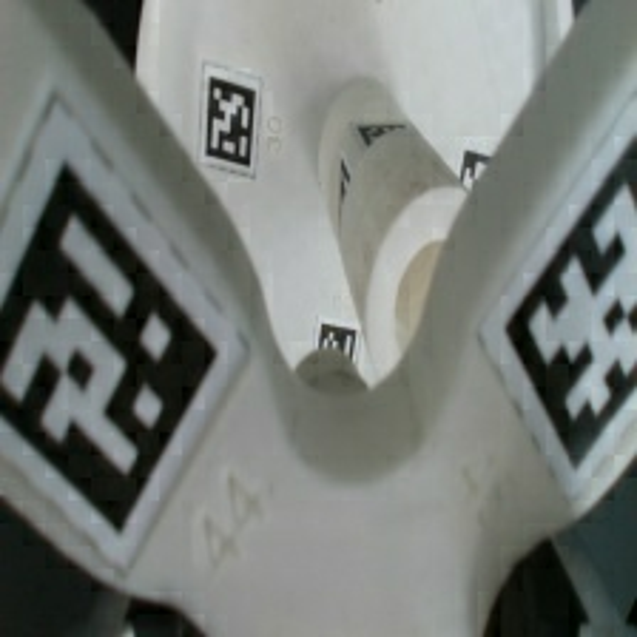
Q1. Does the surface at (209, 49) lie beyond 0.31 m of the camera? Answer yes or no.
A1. No.

